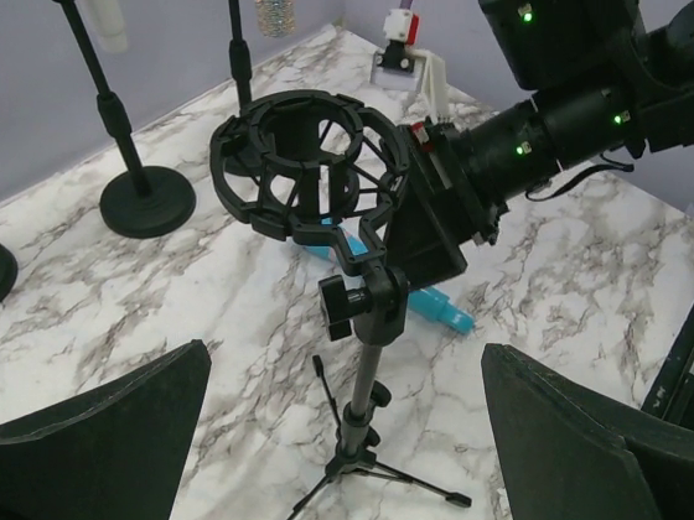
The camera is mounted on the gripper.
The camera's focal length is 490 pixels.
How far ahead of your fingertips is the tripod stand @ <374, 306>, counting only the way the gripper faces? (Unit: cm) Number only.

3.6

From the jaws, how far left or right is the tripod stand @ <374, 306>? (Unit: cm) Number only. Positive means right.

0.9

